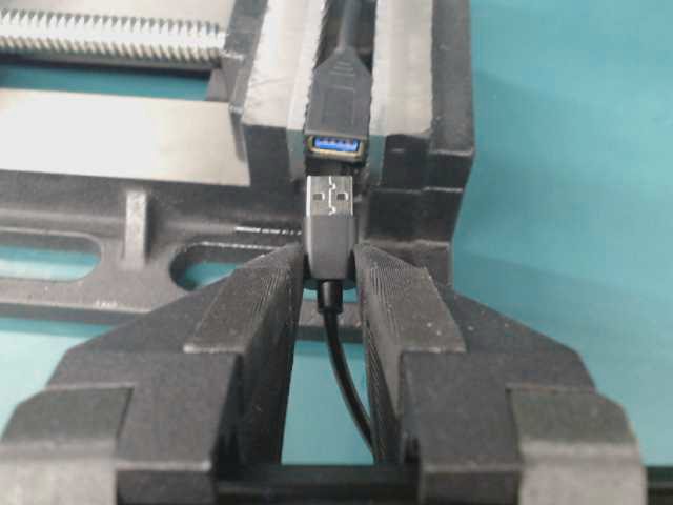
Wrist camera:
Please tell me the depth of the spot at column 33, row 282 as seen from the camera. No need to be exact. 202 millimeters
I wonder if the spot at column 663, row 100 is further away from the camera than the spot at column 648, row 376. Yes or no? Yes
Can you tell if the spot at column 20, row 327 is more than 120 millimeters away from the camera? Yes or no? Yes
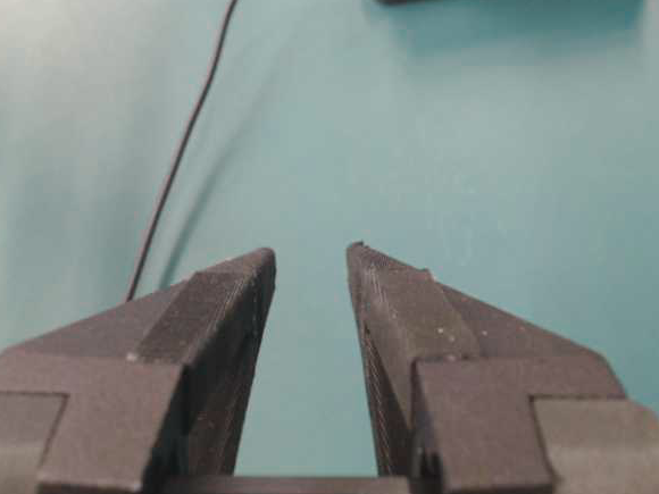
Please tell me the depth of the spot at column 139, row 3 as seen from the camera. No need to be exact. 380 millimeters
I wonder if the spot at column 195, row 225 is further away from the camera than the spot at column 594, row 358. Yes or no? Yes
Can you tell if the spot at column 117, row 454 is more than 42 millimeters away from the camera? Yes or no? Yes
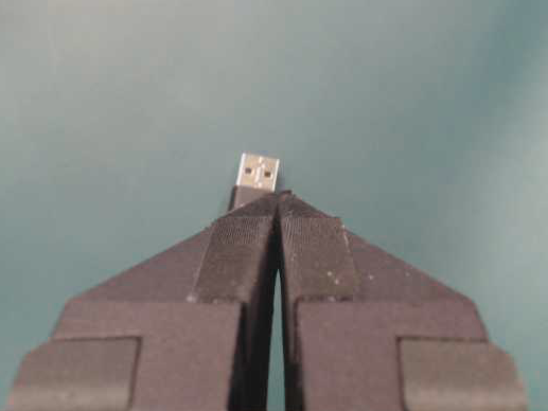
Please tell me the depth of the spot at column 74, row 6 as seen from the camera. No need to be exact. 259 millimeters
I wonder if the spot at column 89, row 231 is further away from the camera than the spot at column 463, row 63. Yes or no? No
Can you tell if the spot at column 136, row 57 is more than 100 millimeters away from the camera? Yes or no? Yes
